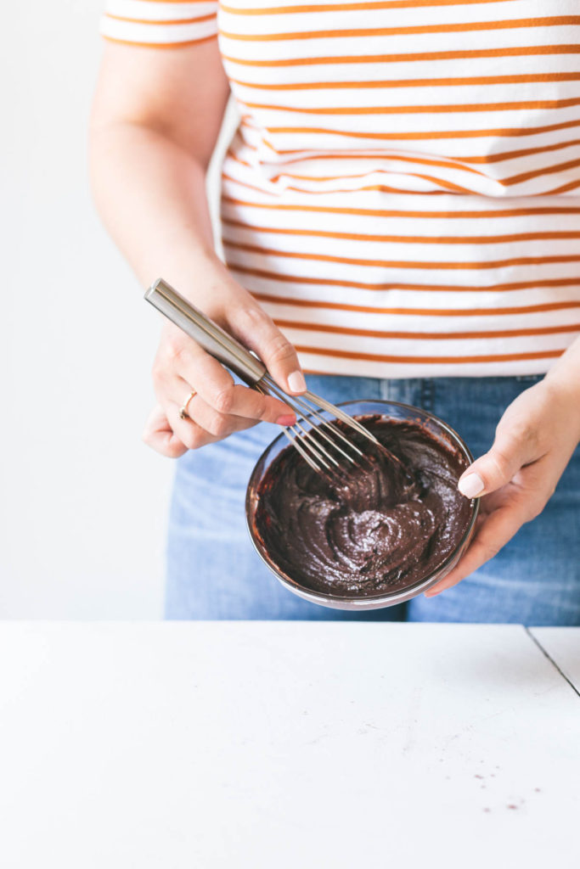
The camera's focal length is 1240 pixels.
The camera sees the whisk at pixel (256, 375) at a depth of 35.1 in.
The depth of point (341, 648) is 37.3 in.
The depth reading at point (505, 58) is 35.9 in.
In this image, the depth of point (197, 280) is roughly 37.0 in.
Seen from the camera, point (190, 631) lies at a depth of 38.4 in.
